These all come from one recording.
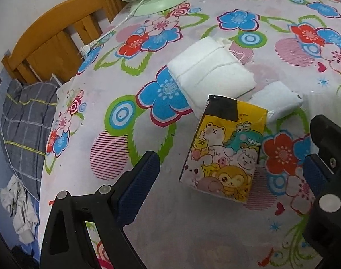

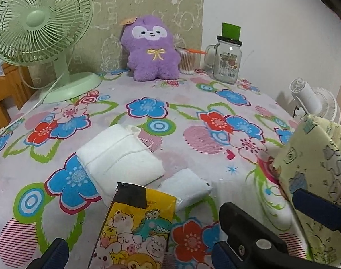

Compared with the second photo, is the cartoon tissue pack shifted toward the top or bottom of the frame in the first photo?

top

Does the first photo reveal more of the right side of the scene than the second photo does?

no

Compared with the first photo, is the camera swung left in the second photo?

no

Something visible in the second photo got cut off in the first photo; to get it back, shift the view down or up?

up

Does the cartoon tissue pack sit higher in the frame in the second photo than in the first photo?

no

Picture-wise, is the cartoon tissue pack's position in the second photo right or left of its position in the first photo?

left

